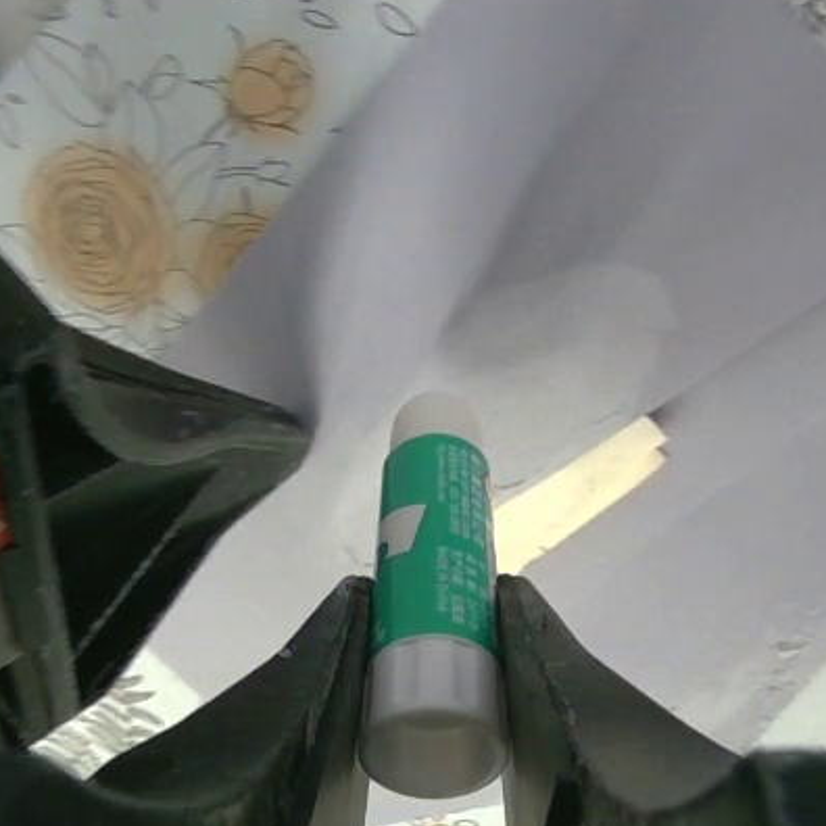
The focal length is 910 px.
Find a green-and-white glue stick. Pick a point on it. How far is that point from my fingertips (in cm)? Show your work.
Where the fingertips would meet: pixel (435, 593), depth ≈ 14.9 cm
Green-and-white glue stick: pixel (434, 716), depth ≈ 11.2 cm
Ahead = object depth - fingertip depth = 11.2 - 14.9 = -3.7 cm
Right of the fingertips ≈ 0.0 cm
Down from the fingertips ≈ 1.1 cm
Total distance = √(ahead² + right² + down²) = √((-3.7)² + 0.0² + 1.1²) = 3.9 cm
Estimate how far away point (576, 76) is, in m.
0.17
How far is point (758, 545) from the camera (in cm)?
20.1
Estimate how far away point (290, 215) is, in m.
0.20
